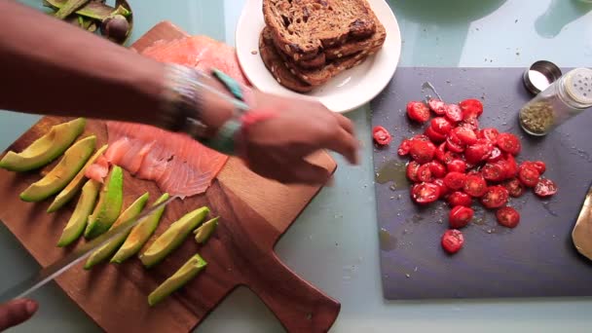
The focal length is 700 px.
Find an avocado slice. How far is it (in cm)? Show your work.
Position in the image: (120, 238)
Endpoints: (89, 269), (148, 193)
Apparent span = √((148 - 89)² + (269 - 193)²) = 96 px
True span ≈ 10.0 cm
Depth = focal length × true span / apparent span = 700 × 10.0 / 96 = 72.9 cm
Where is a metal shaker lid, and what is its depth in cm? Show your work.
Position in the image: (540, 76)
Endpoints: (524, 85), (556, 66)
Apparent span = √((556 - 524)² + (85 - 66)²) = 37 px
True span ≈ 4.6 cm
Depth = focal length × true span / apparent span = 700 × 4.6 / 37 = 87.0 cm
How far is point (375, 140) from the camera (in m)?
0.830
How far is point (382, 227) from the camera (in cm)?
79.7
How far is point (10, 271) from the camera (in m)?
0.774
